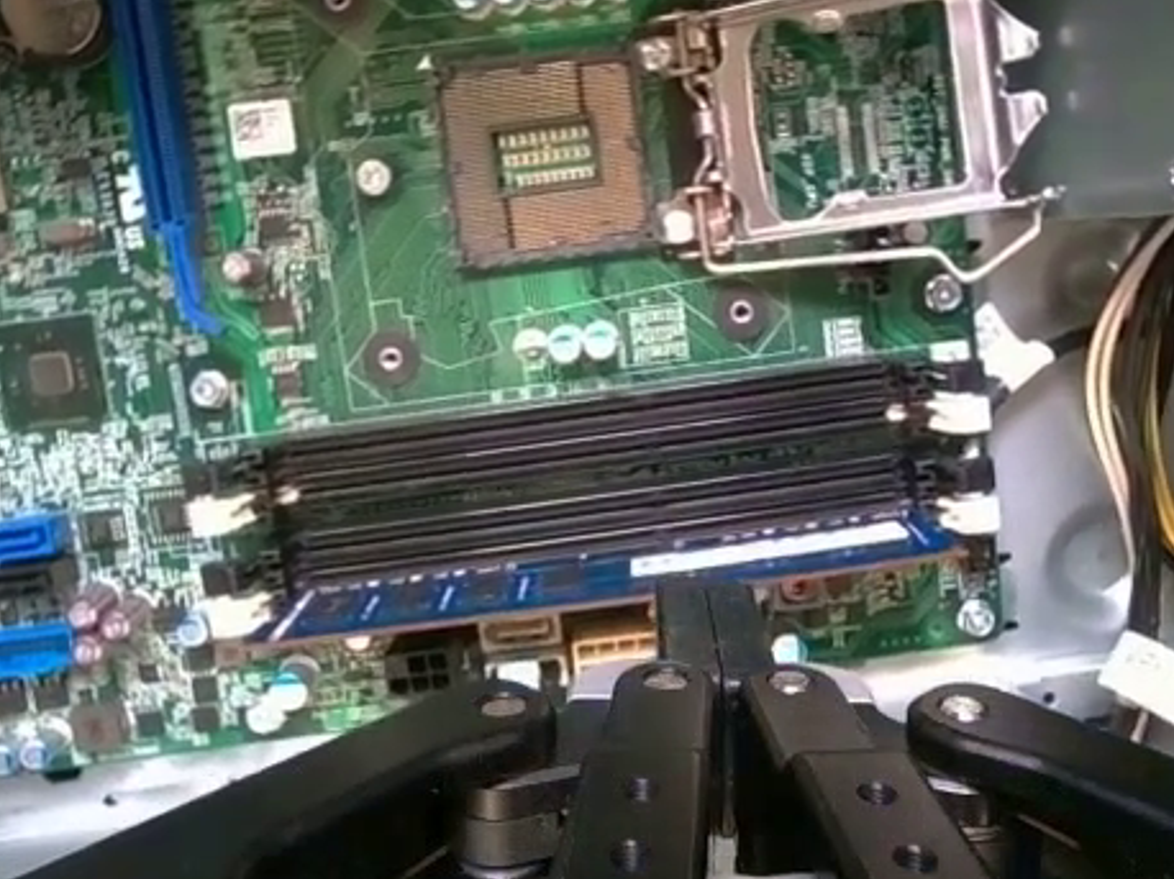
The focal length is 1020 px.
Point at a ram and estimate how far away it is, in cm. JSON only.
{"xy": [580, 588], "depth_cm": 19.6}
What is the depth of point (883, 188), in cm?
21.3
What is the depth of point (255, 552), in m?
0.205
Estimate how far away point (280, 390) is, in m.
0.214
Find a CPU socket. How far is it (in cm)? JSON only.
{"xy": [547, 157], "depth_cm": 21.1}
